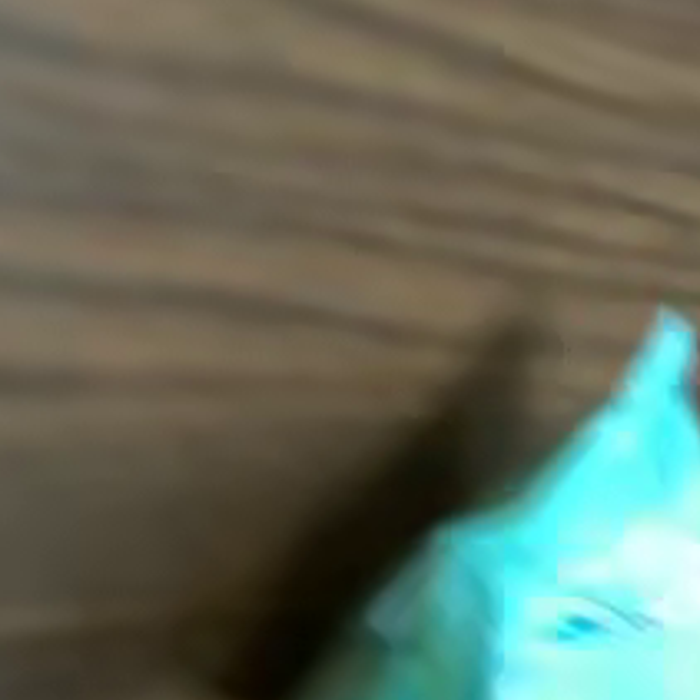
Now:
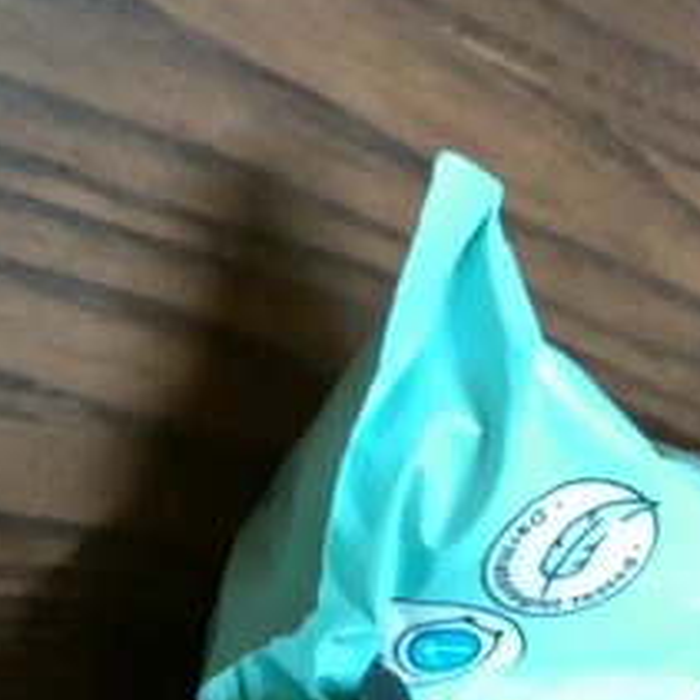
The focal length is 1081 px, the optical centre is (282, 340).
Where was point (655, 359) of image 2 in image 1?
[347, 176]
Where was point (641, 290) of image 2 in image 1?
[308, 104]
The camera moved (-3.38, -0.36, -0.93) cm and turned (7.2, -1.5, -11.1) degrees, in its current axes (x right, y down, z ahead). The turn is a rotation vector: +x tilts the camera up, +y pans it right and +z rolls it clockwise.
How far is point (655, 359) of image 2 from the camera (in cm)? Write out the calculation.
Same point in image 1: (347, 176)
Lens distortion: small
Corrected for the turn = (347, 176) rotated by (-7.2, 1.5, 11.1) degrees = (392, 330)
Disparity in x = 392 - 655 = -263 px
Pixels from centre = 392 - 282 = 110 px
Depth = (focal length * move right - pixels from centre * move ahead) / disparity = (1081 * (-3.38) - 110 * (-0.93)) / (-263) = (-3653.78 - (-102.3)) / (-263) = -3551.48 / (-263) = 13.5 cm
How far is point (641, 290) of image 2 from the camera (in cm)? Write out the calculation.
Same point in image 1: (308, 104)
Lens distortion: small
Corrected for the turn = (308, 104) rotated by (-7.2, 1.5, 11.1) degrees = (367, 254)
Disparity in x = 367 - 641 = -274 px
Pixels from centre = 367 - 282 = 85 px
Depth = (focal length * move right - pixels from centre * move ahead) / disparity = (1081 * (-3.38) - 85 * (-0.93)) / (-274) = (-3653.78 - (-79.05)) / (-274) = -3574.73 / (-274) = 13.0 cm
